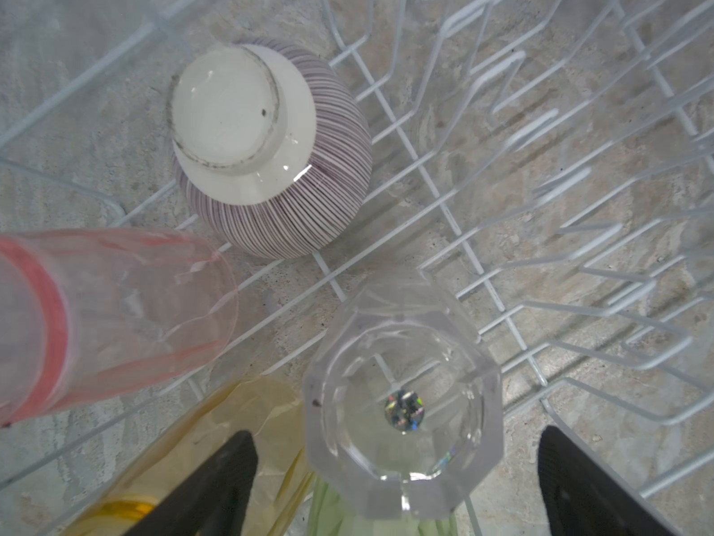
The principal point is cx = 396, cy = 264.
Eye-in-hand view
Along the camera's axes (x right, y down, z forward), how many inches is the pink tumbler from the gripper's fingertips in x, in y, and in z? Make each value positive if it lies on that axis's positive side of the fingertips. [-4.2, -1.5, 0.7]
